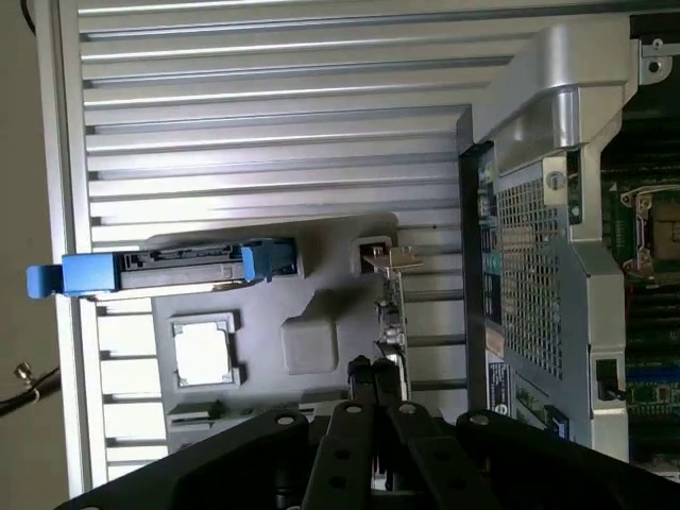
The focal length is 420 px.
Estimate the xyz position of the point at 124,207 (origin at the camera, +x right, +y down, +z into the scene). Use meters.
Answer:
(-0.189, -0.046, 0.367)

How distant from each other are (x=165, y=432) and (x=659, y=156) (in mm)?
477

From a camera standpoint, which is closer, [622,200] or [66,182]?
[622,200]

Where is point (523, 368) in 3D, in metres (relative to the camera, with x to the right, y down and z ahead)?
(0.120, 0.071, 0.272)

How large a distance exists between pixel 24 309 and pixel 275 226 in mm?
1220

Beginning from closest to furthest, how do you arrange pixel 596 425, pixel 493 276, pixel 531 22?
pixel 596 425
pixel 493 276
pixel 531 22

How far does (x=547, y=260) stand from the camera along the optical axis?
23.1 centimetres

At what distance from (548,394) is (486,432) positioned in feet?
0.553

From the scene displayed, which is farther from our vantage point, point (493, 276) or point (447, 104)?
point (447, 104)

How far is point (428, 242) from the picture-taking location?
362 mm

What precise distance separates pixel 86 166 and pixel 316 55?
22.4 centimetres

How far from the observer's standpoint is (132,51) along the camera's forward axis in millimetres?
363

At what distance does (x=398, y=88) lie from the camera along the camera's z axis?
0.358 metres

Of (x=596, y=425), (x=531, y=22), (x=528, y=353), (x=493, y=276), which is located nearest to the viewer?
(x=596, y=425)

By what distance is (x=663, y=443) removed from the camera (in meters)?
0.341

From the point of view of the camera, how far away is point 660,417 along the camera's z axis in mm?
344

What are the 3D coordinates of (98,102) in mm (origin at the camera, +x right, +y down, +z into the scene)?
(-212, -139, 364)

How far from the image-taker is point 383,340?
0.313m

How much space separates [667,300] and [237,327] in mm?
357

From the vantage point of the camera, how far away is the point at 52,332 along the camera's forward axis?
1207mm

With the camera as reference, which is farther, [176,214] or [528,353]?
[176,214]

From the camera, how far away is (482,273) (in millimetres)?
343

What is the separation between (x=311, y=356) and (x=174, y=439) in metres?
0.219
